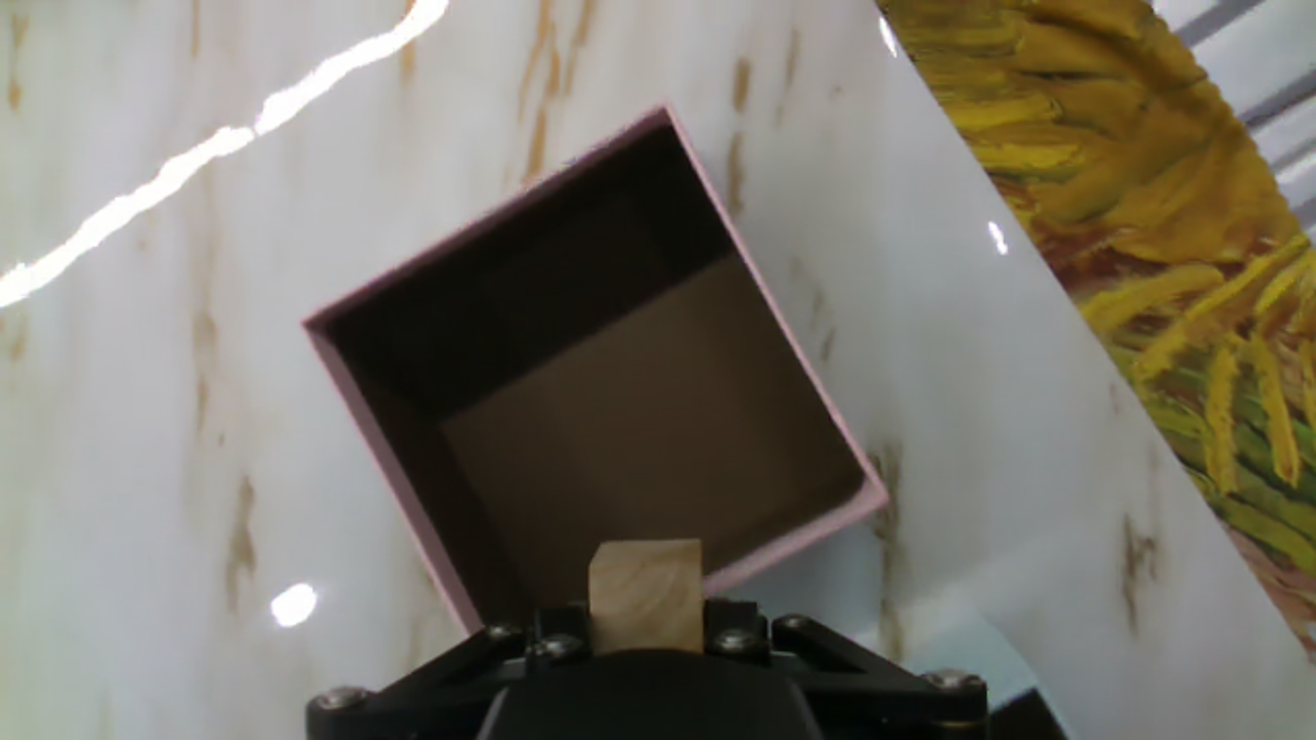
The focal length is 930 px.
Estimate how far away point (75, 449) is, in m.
0.394
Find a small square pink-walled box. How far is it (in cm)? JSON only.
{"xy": [377, 440], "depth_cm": 31.7}
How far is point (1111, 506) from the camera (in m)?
0.353
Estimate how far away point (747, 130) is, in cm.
36.6
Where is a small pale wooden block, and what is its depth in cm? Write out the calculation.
Position in the image: (644, 593)
Edge pixels: (588, 598), (704, 595)
Size in pixels = √((704 - 588)² + (598 - 595)²) = 116 px
Physical size ≈ 1.8 cm
Depth = focal length × physical size / size in pixels = 930 × 1.8 / 116 = 14.4 cm
